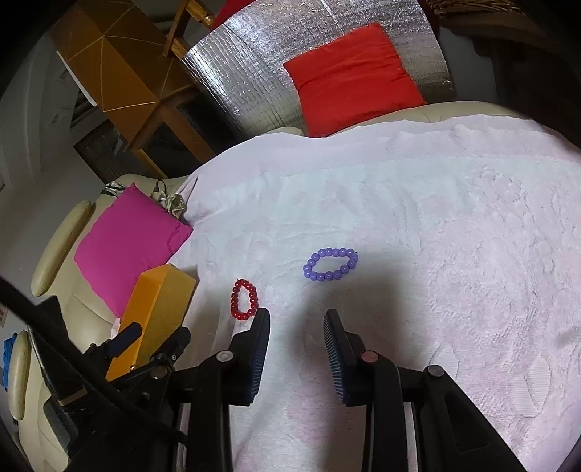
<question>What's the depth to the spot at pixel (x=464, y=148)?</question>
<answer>Roughly 23.6 centimetres</answer>
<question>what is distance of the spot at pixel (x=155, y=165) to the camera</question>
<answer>Roughly 96.2 centimetres</answer>
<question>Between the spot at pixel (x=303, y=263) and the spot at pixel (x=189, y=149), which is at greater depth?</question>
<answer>The spot at pixel (x=189, y=149)</answer>
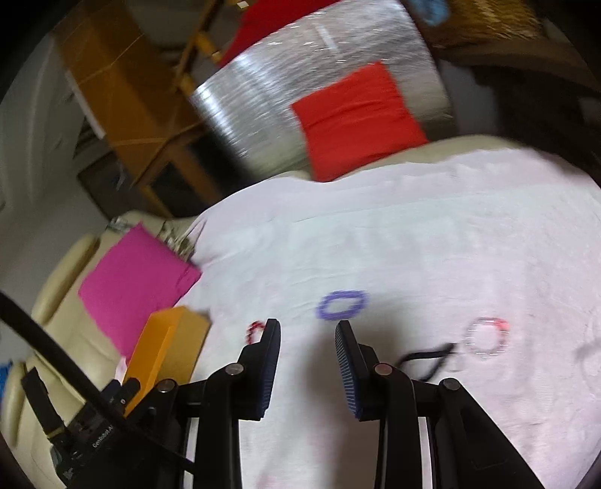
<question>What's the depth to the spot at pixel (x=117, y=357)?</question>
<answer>Roughly 53.4 centimetres</answer>
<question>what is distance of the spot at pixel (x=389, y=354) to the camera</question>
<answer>Roughly 20.0 centimetres</answer>
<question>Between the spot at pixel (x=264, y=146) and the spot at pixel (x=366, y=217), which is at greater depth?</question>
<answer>The spot at pixel (x=264, y=146)</answer>
